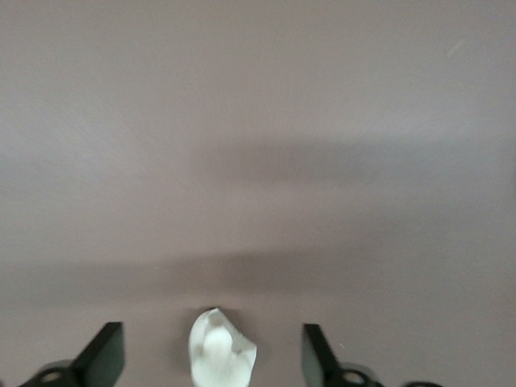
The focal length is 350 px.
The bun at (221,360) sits 81 millimetres from the gripper's fingertips.
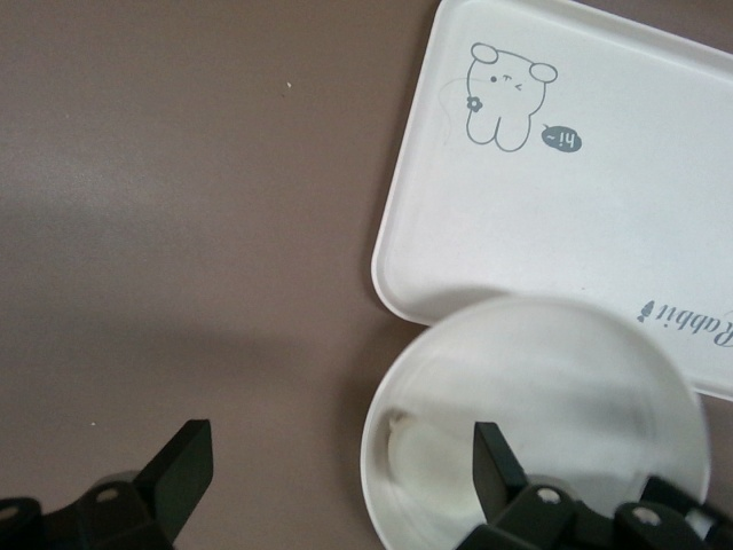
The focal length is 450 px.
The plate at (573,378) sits 193 millimetres from the gripper's fingertips.
